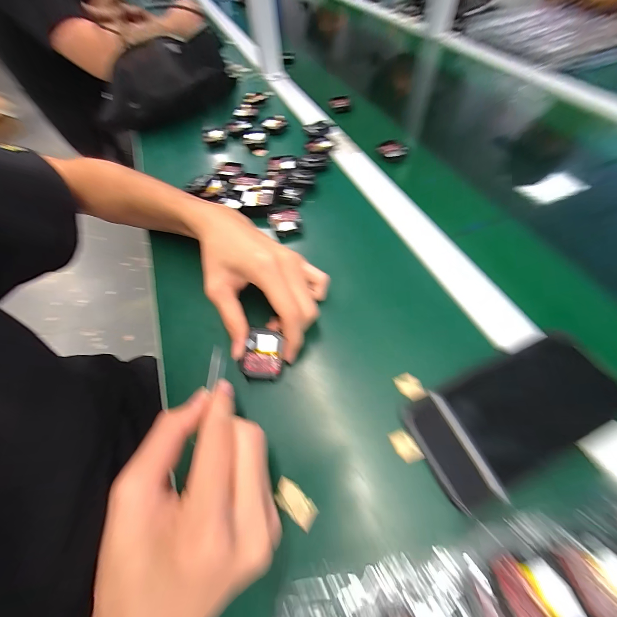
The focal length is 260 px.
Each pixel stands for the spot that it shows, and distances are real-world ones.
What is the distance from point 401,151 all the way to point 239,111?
1.056 ft

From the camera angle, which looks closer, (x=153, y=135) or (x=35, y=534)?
(x=35, y=534)

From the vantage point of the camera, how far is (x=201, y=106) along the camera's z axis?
1.612ft

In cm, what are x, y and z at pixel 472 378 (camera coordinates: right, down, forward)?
(13.4, 5.7, 21.2)

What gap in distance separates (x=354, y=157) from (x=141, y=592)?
49.6 cm

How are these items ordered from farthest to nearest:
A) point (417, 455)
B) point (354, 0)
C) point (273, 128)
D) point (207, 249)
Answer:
1. point (354, 0)
2. point (273, 128)
3. point (207, 249)
4. point (417, 455)

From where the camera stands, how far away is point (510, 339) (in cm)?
23.1

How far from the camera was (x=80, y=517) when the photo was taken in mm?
294

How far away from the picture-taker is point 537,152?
2.954 ft

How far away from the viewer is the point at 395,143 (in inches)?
15.93

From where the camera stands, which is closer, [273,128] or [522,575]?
[522,575]

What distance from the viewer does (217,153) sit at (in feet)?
1.502

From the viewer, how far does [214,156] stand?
0.460 metres

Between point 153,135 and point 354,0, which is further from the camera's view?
point 354,0

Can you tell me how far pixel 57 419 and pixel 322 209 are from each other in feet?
1.384

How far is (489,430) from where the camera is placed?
0.190 metres

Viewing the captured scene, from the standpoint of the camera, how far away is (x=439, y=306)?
255mm

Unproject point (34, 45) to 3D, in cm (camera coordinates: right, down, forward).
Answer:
(-65.0, -62.5, 61.5)

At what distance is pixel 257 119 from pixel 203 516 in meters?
0.566

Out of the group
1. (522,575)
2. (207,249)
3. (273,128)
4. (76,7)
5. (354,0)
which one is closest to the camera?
(522,575)

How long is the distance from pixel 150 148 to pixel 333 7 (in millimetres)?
1192

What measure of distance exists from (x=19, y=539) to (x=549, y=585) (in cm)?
45.1

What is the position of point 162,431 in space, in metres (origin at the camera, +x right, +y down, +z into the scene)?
(-0.090, 0.076, 0.160)
